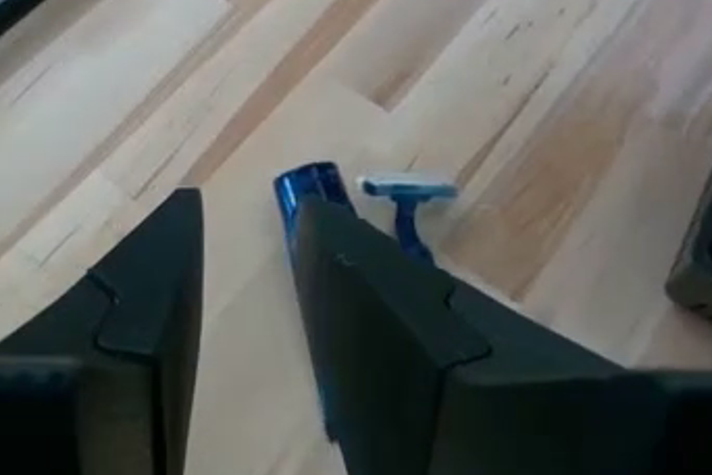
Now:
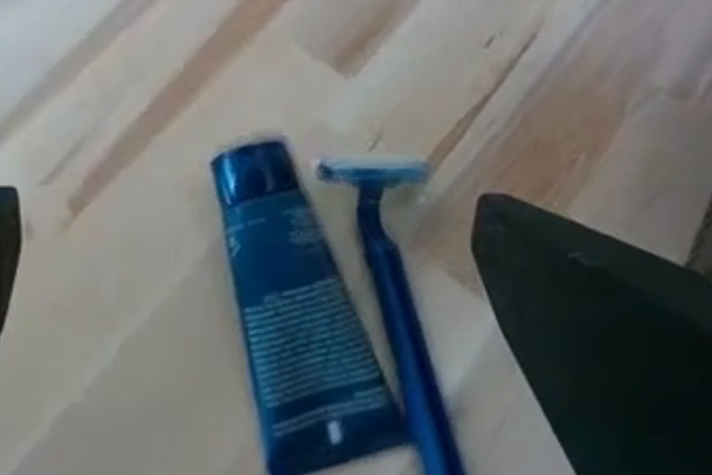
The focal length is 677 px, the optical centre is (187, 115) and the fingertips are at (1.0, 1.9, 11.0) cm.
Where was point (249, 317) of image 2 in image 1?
[309, 307]
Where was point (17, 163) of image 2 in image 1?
[113, 181]
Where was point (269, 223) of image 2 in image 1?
[323, 230]
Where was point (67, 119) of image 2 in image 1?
[153, 145]
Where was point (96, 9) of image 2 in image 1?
[172, 52]
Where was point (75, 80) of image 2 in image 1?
[157, 112]
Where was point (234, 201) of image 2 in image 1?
[294, 211]
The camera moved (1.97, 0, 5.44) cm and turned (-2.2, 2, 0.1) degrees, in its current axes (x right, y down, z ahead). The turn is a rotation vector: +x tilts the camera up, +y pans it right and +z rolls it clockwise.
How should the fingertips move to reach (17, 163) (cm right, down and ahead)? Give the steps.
Match in image 1: (113, 181)
Lens distortion: small
Without the rotation = (113, 181) rotated by (2.2, -2, -0.1) degrees = (89, 155)
Disparity in x = 89 − 17 = 72 px
Pixels from centre = 89 − 187 = -98 px
Depth = (focal length × move right − pixels from centre × move ahead) ÷ disparity = (677 × 1.97 − (-98) × 5.44) ÷ 72 = (1333.69 − (-533.12)) ÷ 72 = 1866.81 ÷ 72 = 25.9 cm
Right of the camera = (x − centre x) × depth ÷ focal length = (17 − 187) × 25.9 ÷ 677 = -6.5 cm
Down from the camera = (y − centre y) × depth ÷ focal length = (163 − 115) × 25.9 ÷ 677 = 1.8 cm
From the fingertips = (right, down, depth) − fingertips = (-6.5, 1.8, 25.9) − (1.0, 1.9, 11.0) = (-7.5, -0.1, 14.9) cm
If I closed now, would that point be between the fingertips? no
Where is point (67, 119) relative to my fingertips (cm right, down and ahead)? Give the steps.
Match in image 1: (153, 145)
Lens distortion: small
Without the rotation = (153, 145) rotated by (2.2, -2, -0.1) degrees = (129, 119)
Disparity in x = 129 − 67 = 62 px
Pixels from centre = 129 − 187 = -58 px
Depth = (focal length × move right − pixels from centre × move ahead) ÷ disparity = (677 × 1.97 − (-58) × 5.44) ÷ 62 = (1333.69 − (-315.52)) ÷ 62 = 1649.21 ÷ 62 = 26.6 cm
Right of the camera = (x − centre x) × depth ÷ focal length = (67 − 187) × 26.6 ÷ 677 = -4.7 cm
Down from the camera = (y − centre y) × depth ÷ focal length = (119 − 115) × 26.6 ÷ 677 = 0.2 cm
From the fingertips = (right, down, depth) − fingertips = (-4.7, 0.2, 26.6) − (1.0, 1.9, 11.0) = (-5.7, -1.7, 15.6) cm
If I closed now, would that point be between the fingertips? no
